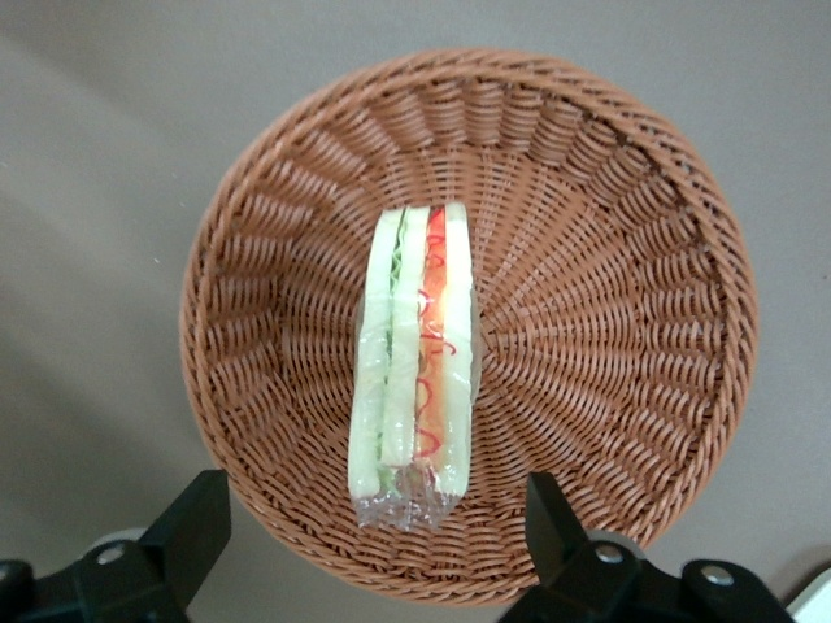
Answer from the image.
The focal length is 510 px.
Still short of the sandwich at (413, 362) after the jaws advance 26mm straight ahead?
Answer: Yes.
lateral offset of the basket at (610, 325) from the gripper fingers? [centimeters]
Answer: 12.4cm to the right.
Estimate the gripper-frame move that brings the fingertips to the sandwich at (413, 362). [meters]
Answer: 0.010m to the right, 0.025m up, 0.054m forward.
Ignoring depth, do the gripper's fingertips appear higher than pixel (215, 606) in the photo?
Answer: Yes.
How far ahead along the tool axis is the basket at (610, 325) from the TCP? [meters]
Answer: 0.132m.
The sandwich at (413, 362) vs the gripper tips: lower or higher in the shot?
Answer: Higher.
